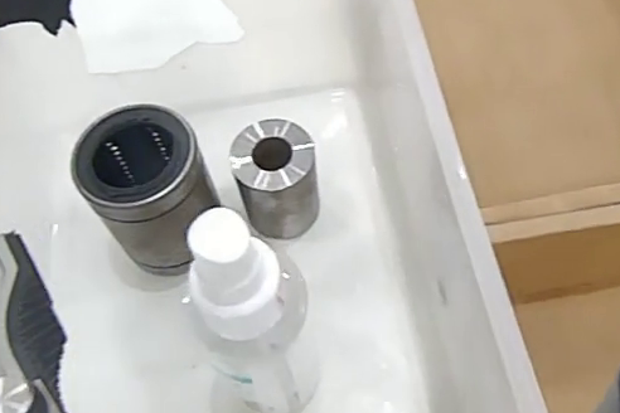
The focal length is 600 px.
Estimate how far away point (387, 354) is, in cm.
27.7
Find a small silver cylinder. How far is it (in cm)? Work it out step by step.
Location: (272, 152)
Edges: (269, 118), (279, 238)
Span in the image = sqrt((279 - 269)^2 + (238 - 118)^2) = 120 px
Real span: about 5.8 cm
Distance from the camera = focal length * real span / span in the image = 600 * 5.8 / 120 = 29.0 cm
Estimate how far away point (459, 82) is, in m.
0.350
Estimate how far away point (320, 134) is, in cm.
33.6
